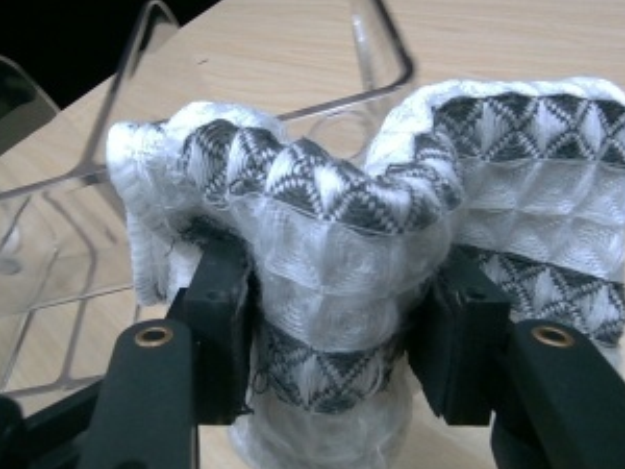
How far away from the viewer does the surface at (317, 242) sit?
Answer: 2.6 inches
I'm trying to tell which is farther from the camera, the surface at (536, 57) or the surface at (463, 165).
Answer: the surface at (536, 57)
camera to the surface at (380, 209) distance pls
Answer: 2.5 inches
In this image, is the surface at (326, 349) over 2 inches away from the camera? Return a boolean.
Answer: true
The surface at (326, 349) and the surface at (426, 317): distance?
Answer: 0.8 inches
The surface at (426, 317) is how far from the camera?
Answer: 3.2 inches
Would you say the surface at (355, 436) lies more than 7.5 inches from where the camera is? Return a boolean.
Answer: false
